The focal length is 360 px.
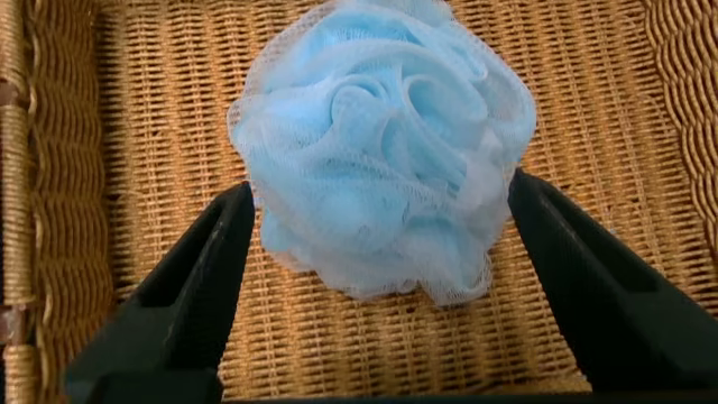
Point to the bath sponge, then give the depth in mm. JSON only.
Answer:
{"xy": [381, 146], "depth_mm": 141}

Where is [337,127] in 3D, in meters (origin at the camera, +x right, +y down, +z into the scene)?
(-0.006, -0.028, 0.138)

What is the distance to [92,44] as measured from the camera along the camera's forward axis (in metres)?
0.229

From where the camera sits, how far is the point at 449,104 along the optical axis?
145 mm

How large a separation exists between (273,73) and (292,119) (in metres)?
0.032

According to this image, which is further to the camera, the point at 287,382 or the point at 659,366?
the point at 287,382

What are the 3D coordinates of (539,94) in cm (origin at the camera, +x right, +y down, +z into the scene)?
(13.0, -7.4, 25.1)

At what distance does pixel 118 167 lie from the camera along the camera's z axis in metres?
0.226

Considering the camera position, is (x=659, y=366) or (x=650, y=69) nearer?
(x=659, y=366)

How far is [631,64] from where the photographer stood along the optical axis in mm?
258

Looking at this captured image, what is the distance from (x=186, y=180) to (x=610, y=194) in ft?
0.923

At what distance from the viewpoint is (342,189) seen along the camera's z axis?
5.70 inches

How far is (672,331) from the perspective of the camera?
66 millimetres

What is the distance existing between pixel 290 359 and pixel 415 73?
0.175 meters

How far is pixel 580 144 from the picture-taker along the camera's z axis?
0.816ft

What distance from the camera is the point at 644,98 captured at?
0.255 m

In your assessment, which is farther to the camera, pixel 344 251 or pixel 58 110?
pixel 58 110

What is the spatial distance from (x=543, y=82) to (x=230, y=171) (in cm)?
22.2
